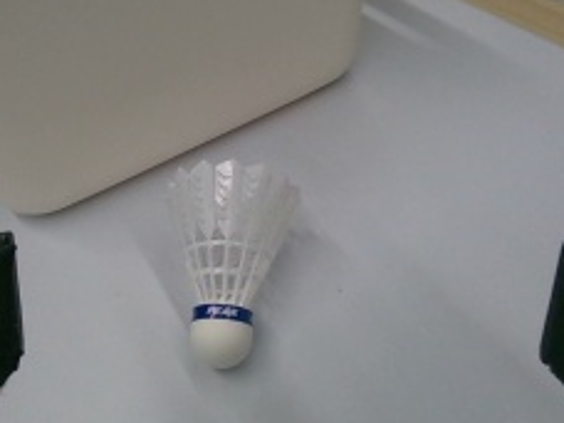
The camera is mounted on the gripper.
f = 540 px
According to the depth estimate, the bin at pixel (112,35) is 0.227m from the camera.
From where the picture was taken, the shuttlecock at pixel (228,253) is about 0.223m away.
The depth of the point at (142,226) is 0.280m.
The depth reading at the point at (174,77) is 0.262m.
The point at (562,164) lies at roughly 0.299m from the camera.
